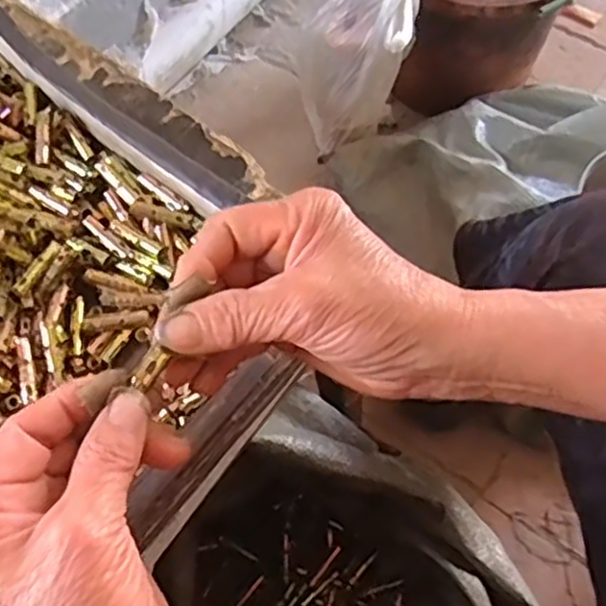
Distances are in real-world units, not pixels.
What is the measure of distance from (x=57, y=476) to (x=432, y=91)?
844mm

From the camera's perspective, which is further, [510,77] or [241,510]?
[510,77]

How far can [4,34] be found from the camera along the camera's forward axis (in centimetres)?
46.0

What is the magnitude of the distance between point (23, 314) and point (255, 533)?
0.332m

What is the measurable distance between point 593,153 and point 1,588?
76.9 centimetres

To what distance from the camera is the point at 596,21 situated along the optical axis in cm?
108.2

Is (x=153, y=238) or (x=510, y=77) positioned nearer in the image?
(x=153, y=238)

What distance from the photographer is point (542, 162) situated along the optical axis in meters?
0.839

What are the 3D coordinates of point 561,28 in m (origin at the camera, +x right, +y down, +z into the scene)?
(0.397, -0.423, 1.070)

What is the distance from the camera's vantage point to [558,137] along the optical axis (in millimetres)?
819

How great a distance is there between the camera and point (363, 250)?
0.297 m

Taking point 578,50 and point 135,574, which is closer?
point 135,574

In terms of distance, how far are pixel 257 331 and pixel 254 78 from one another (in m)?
0.814

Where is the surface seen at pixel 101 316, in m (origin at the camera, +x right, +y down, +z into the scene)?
(-0.123, 0.008, 0.432)

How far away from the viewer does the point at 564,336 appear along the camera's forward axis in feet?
0.981

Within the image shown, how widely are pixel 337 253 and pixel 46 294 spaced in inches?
8.91

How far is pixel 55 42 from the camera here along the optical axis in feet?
1.796

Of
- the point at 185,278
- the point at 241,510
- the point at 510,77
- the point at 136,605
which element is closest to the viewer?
the point at 136,605

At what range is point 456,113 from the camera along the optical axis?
35.05 inches

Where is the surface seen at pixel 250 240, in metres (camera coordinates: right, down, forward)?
(-0.022, -0.027, 0.298)

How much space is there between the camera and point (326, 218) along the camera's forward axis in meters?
0.295

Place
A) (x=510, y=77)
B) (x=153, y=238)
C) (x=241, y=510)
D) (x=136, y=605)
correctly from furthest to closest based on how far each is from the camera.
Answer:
(x=510, y=77), (x=241, y=510), (x=153, y=238), (x=136, y=605)

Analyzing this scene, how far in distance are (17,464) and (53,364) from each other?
158 mm
